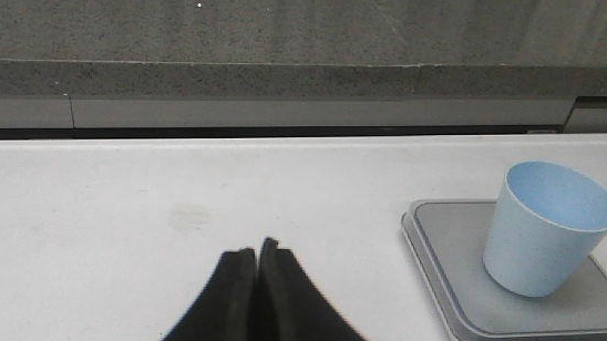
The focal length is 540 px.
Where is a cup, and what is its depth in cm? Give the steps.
Position in the image: (532, 254)
Endpoints: (526, 295), (568, 169)
Size in pixels = √((568 - 526)² + (295 - 169)²) = 133 px
Real size ≈ 9.9 cm
Depth = focal length · real size / size in pixels = 540 · 9.9 / 133 = 40.2 cm
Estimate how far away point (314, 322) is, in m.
0.087
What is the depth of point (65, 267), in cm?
45.1
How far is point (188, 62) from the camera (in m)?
0.553
